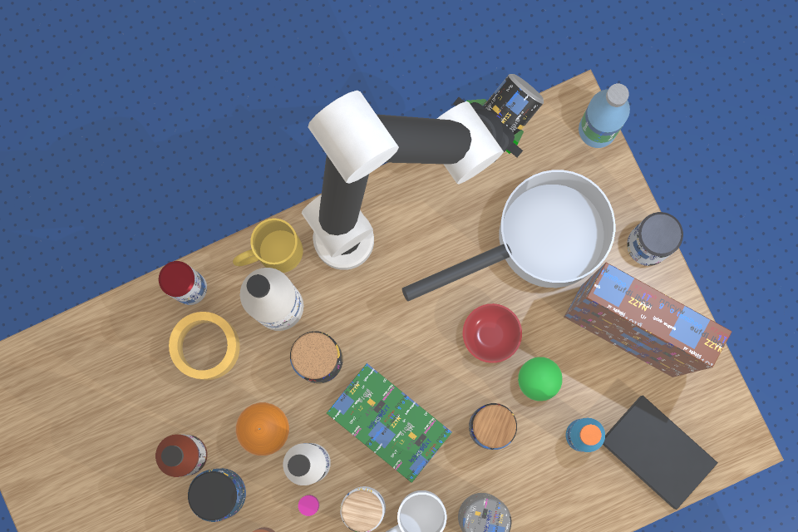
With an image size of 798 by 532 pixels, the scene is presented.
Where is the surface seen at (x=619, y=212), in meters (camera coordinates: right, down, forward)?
(0.343, -0.083, 2.236)

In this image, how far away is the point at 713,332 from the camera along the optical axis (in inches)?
75.15

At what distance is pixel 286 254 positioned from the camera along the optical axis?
223.1cm

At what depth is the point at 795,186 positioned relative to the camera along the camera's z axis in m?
2.884

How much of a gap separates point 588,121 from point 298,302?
1.665 ft

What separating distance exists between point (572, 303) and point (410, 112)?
33.59 inches

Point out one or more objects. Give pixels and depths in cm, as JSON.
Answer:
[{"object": "pot", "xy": [543, 234], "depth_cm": 222.9}, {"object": "can", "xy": [655, 238], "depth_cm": 210.8}]

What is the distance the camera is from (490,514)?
2034mm

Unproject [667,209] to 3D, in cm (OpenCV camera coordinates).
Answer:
(53.7, -11.4, 288.2)

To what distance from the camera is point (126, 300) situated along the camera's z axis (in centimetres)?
222.9

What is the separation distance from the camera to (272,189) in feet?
9.505

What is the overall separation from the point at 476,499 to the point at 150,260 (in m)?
1.084

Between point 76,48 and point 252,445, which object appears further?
point 76,48

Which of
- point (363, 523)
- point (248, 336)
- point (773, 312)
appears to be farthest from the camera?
point (773, 312)

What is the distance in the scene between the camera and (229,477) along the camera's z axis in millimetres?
2102

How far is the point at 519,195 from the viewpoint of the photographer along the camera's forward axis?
87.84 inches

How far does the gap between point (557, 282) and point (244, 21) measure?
3.643 ft

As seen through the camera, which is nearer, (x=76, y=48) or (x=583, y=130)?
(x=583, y=130)
